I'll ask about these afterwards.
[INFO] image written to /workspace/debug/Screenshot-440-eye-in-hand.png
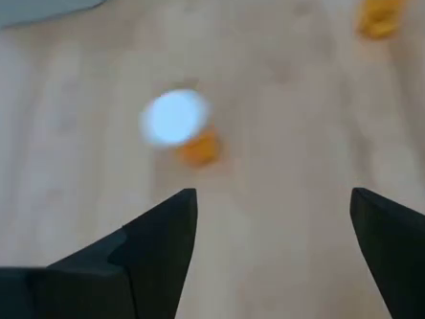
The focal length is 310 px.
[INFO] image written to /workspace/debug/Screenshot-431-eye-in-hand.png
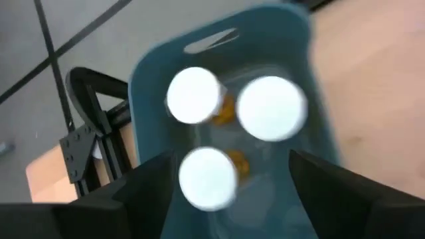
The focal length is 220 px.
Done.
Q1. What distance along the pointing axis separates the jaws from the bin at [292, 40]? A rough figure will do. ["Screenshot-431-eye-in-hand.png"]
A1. That'd be 7 cm.

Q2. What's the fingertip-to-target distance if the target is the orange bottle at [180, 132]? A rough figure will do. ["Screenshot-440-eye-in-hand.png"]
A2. roughly 13 cm

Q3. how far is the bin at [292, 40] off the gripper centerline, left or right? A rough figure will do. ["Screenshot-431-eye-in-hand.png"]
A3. Close to 5 cm right.

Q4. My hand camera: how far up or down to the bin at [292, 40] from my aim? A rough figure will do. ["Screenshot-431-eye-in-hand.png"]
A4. 6 cm up relative to the gripper axis.

